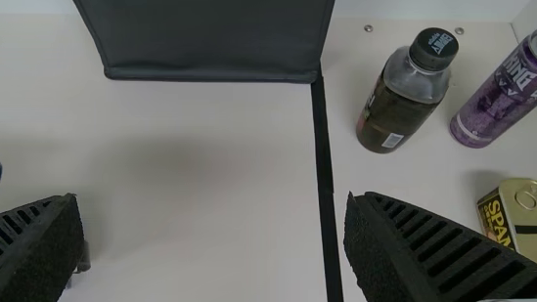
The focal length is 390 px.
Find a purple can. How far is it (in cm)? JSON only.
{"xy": [510, 87], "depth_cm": 40.6}
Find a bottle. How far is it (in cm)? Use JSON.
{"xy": [404, 97], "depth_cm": 39.4}
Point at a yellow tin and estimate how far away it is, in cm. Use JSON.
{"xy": [524, 214], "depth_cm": 41.6}
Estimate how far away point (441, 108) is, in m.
0.529
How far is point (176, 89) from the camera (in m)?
0.536
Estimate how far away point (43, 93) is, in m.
0.531
